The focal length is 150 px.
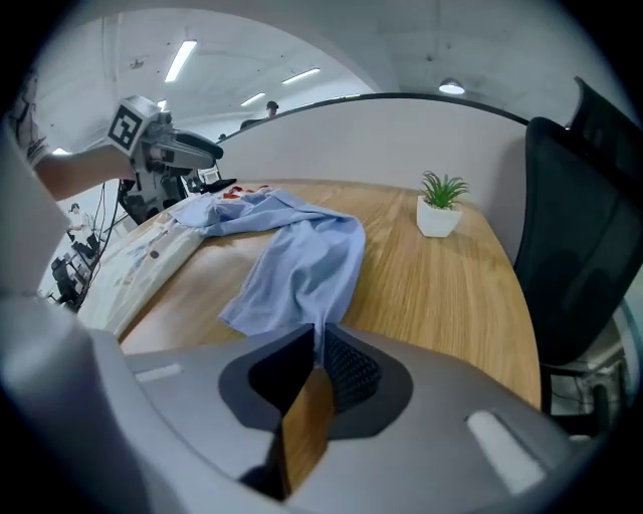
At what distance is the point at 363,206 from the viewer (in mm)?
290

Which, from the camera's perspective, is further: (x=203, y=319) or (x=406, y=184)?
(x=406, y=184)

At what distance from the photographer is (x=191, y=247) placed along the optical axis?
0.212 m

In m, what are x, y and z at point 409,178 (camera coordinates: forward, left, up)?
(0.356, -0.237, 0.198)

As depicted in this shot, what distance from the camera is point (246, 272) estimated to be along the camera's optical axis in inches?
6.62

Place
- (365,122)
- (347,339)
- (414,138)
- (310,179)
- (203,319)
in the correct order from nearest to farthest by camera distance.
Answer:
(347,339)
(203,319)
(414,138)
(365,122)
(310,179)

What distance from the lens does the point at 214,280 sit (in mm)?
162

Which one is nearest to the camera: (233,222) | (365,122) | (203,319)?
(203,319)

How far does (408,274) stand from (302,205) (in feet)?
0.640

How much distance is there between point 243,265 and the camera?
0.180m

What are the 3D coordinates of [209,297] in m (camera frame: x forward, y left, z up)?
(0.142, 0.124, -0.051)

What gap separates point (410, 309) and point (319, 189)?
37.4 cm

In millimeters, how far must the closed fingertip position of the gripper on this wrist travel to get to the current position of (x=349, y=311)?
34

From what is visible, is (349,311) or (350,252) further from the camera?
(350,252)

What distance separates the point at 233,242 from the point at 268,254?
101mm

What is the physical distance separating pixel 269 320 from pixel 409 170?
1.477 feet

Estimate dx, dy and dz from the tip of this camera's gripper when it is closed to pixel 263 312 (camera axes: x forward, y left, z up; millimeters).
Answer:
(22, 46, -3)

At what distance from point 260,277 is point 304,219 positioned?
0.380ft

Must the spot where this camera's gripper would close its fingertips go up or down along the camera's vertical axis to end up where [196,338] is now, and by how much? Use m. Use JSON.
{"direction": "down", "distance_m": 0.027}

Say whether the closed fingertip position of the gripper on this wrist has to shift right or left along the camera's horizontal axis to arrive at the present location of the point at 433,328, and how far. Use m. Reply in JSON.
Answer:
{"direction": "right", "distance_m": 0.097}

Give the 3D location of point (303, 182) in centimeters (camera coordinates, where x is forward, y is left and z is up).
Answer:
(49.0, 6.1, 23.5)

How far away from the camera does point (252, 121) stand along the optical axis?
3.207ft

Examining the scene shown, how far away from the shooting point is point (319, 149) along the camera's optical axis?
435 millimetres

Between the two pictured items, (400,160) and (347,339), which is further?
(400,160)

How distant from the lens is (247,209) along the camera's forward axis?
0.281 m

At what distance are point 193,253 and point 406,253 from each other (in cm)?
32.5

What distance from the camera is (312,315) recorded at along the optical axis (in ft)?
0.397
